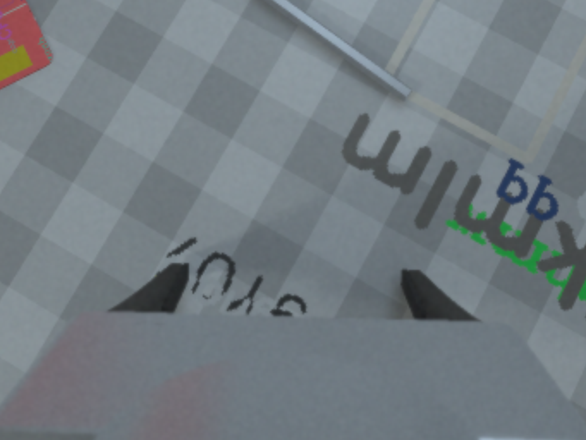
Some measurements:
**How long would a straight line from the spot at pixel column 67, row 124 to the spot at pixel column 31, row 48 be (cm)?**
3 centimeters

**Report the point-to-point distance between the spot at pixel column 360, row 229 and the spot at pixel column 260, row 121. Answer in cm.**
5 centimeters

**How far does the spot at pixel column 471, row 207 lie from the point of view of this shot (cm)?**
17 centimeters

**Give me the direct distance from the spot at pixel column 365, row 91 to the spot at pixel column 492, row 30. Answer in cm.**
5 centimeters

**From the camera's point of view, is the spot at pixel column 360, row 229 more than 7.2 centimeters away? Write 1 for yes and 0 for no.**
1

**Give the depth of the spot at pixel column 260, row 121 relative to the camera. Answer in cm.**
17 centimeters

